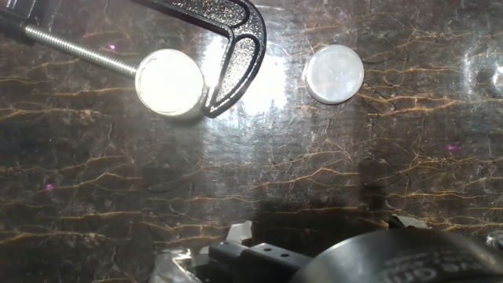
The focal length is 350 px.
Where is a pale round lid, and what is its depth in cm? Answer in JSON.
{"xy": [334, 74], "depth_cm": 40.2}
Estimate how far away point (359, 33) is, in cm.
41.5
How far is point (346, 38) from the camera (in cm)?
41.5
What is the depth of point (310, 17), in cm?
41.5
